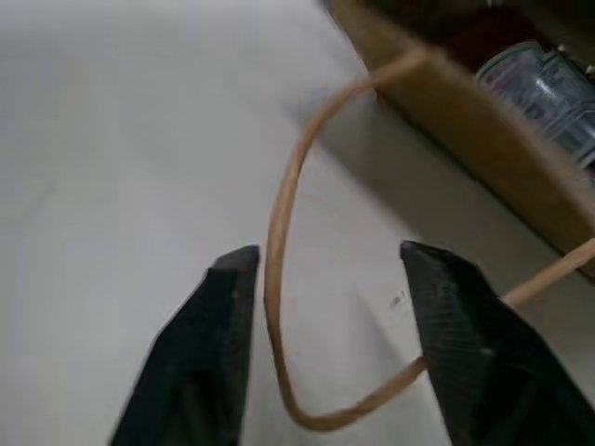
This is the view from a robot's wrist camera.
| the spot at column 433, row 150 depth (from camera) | 22.4 centimetres. |
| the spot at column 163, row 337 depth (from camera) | 6.6 centimetres. |
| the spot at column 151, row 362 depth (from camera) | 6.3 centimetres. |
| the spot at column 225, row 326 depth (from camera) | 6.5 centimetres. |
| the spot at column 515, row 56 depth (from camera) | 18.3 centimetres. |
